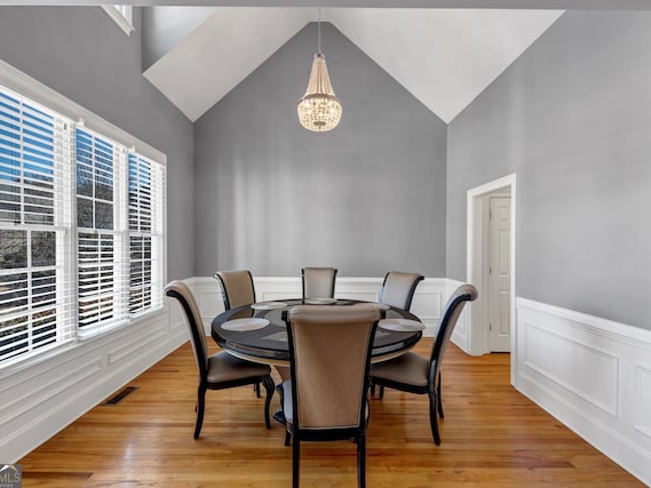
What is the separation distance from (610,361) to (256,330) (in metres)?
2.25

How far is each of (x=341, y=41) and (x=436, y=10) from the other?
1.87 metres

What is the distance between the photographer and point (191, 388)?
10.0 feet

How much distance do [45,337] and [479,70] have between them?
4518 millimetres

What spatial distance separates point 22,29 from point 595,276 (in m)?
4.00

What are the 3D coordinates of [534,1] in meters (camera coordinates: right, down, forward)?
(0.92, -1.07, 1.53)

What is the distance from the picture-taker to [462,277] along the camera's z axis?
4.34 meters

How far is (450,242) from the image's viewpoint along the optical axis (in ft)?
15.5

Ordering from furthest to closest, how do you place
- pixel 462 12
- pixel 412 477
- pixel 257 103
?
pixel 257 103
pixel 462 12
pixel 412 477

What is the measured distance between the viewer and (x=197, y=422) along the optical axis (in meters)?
2.24

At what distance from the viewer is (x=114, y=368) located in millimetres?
2942

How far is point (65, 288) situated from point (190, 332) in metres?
1.04

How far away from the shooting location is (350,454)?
2.11 metres

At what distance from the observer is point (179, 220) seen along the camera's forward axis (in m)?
4.30

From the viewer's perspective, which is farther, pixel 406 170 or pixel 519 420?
pixel 406 170

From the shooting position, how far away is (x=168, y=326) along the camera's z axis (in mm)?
3981

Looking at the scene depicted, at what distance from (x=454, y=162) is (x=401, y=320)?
295 centimetres

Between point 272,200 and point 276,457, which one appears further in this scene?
point 272,200

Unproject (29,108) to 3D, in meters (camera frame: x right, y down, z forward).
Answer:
(-1.88, -0.86, 2.10)

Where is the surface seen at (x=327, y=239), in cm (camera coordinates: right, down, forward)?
(3, -7, 480)

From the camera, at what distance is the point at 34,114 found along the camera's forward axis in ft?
6.95

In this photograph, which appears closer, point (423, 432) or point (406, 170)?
point (423, 432)

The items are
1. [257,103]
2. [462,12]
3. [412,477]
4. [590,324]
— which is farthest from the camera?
[257,103]
